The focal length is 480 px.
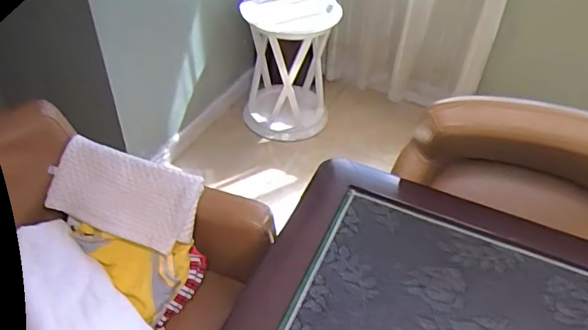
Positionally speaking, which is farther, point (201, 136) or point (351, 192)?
point (201, 136)

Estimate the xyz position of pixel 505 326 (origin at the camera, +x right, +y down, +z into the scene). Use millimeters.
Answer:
(340, 260, 778)

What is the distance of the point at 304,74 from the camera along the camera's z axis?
2.091m

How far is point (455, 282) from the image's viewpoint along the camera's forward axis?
0.820 meters

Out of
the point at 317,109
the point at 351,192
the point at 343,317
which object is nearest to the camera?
the point at 343,317

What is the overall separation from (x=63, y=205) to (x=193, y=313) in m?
0.360

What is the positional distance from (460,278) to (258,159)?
50.95 inches

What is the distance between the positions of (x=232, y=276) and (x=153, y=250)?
198mm

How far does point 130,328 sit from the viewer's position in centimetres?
91.8

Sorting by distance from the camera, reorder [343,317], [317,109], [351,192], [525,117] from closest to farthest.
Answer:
[343,317] < [525,117] < [351,192] < [317,109]

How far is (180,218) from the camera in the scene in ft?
3.369

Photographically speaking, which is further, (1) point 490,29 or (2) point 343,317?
(1) point 490,29

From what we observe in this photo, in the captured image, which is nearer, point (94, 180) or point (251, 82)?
point (94, 180)

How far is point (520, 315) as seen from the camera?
0.792m

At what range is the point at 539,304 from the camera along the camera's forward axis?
81.1 centimetres

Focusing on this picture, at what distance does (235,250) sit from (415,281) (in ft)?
1.395

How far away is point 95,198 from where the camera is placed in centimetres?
102.6

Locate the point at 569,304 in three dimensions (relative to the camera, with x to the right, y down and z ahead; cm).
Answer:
(46.5, 23.5, 81.5)

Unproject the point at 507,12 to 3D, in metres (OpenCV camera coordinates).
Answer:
(0.891, -0.636, 2.012)

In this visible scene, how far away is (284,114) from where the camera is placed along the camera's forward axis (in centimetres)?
206.5

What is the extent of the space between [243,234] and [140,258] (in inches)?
8.65

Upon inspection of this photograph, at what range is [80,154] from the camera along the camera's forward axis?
3.326 ft

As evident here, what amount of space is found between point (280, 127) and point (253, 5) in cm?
52.1
